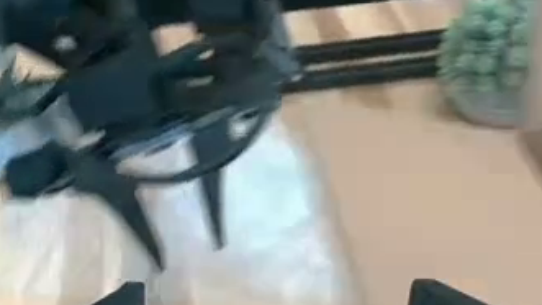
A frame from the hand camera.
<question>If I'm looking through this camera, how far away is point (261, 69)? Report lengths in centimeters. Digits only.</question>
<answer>33</answer>
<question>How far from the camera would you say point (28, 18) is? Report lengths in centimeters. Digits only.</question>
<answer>29</answer>
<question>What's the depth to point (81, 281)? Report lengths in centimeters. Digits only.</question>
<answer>51</answer>
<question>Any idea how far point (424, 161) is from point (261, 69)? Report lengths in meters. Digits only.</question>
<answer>0.37</answer>
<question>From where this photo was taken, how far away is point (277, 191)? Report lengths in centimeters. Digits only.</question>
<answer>60</answer>
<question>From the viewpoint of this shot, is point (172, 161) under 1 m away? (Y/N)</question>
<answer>Y</answer>
